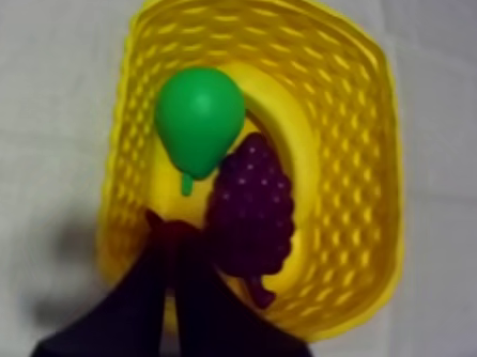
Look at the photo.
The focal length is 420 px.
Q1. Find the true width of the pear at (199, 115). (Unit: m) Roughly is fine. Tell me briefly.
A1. 0.06 m wide.

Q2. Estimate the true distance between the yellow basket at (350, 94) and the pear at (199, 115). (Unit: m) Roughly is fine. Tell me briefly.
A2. It comes to 0.12 m.

